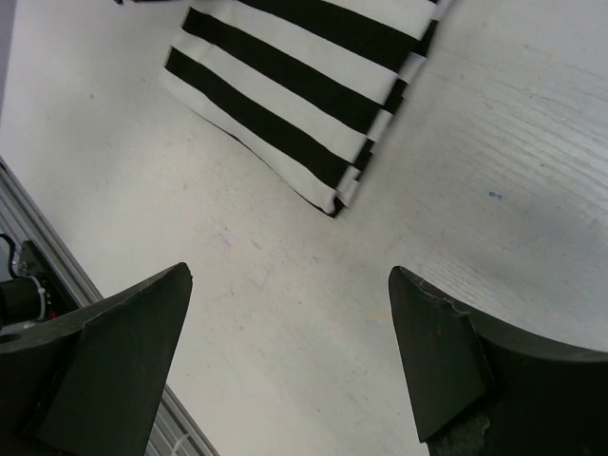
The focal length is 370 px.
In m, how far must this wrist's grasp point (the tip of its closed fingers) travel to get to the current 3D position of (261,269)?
0.17

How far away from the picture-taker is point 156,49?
0.37m

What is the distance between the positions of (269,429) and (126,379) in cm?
26.6

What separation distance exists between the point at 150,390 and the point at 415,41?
233 millimetres

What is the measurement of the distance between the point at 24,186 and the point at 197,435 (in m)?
0.48

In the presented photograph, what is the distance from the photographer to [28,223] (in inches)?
22.93

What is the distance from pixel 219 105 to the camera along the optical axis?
32.5 cm

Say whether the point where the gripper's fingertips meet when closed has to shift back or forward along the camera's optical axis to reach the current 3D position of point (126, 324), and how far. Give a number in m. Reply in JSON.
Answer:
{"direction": "back", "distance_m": 0.053}

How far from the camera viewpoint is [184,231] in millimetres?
367

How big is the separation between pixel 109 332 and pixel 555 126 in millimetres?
221

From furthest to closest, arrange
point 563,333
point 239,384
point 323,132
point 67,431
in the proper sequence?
point 239,384, point 323,132, point 563,333, point 67,431

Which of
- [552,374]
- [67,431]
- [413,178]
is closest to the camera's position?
[552,374]

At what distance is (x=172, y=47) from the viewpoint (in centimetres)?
35.5

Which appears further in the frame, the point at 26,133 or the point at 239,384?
the point at 26,133

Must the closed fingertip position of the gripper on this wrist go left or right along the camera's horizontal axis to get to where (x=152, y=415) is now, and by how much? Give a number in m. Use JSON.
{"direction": "left", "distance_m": 0.041}

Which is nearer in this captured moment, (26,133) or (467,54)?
(467,54)

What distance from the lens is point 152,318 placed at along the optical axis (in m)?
0.11

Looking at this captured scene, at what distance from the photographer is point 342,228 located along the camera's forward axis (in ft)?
0.88

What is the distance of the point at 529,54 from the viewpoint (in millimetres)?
196

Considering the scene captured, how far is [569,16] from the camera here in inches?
7.31

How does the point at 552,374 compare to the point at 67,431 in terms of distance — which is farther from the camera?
the point at 67,431

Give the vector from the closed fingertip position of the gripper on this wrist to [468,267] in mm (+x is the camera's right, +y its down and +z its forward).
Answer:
(105, 4, 73)

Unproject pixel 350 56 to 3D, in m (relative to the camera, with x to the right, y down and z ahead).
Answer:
(0.031, -0.121, 0.253)

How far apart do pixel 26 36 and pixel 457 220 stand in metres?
0.64

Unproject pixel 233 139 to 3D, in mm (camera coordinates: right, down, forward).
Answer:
(-61, -82, 321)

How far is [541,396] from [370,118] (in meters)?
0.22

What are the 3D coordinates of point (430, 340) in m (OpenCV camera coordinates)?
(0.035, 0.029, 0.102)
